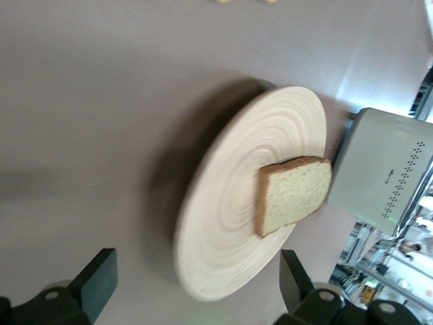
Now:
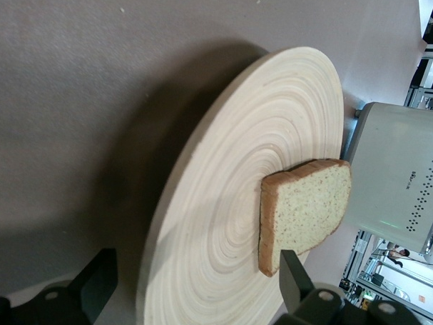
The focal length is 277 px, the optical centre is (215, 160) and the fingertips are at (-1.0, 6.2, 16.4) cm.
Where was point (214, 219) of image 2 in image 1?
[222, 195]
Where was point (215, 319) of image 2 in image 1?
[220, 261]
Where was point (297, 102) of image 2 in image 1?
[287, 117]
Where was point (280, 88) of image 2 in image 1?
[273, 110]
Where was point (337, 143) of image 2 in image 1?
[322, 145]
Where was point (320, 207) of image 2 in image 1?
[303, 192]
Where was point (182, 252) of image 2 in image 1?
[203, 212]
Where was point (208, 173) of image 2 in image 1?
[221, 165]
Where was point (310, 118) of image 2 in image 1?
[299, 127]
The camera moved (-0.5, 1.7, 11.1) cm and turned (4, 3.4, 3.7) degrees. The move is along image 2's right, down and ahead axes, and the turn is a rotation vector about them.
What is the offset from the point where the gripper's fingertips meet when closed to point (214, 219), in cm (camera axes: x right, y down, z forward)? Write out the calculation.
In image 1: (222, 195)
Lens distortion: small
Corrected for the turn = (222, 195) rotated by (-4, -3.4, -3.7) degrees = (208, 215)
Shift in x = 208 - 214 = -6 px, too small to triangulate
Estimated depth ≈ 20.9 cm
Right of the camera = (x - centre x) * depth / focal length = (214 - 215) * 20.9 / 277 = -0.1 cm
Down from the camera = (y - centre y) * depth / focal length = (219 - 160) * 20.9 / 277 = 4.5 cm
From the fingertips = (right, down, depth) - fingertips = (-0.1, 4.5, 20.9) - (-1.0, 6.2, 16.4) = (0.9, -1.7, 4.5) cm
Would closing now pinch that exact spot? no
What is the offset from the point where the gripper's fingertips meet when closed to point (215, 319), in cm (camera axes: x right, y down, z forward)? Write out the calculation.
In image 1: (220, 261)
Lens distortion: small
Corrected for the turn = (220, 261) rotated by (-4, -3.4, -3.7) degrees = (211, 283)
Shift in y = 283 - 319 = -36 px
Pixels from centre = 283 - 160 = 123 px
Depth = (focal length * move down - pixels from centre * move ahead) / shift = (277 * 1.7 - 123 * 11.1) / (-36) = (470.9 - 1365.3) / (-36) = -894.4 / (-36) = 24.8 cm
Right of the camera = (x - centre x) * depth / focal length = (215 - 215) * 24.8 / 277 = 0.0 cm
Down from the camera = (y - centre y) * depth / focal length = (319 - 160) * 24.8 / 277 = 14.2 cm
From the fingertips = (right, down, depth) - fingertips = (0.0, 14.2, 24.8) - (-1.0, 6.2, 16.4) = (1.0, 8.0, 8.4) cm
Would closing now pinch that exact spot? no
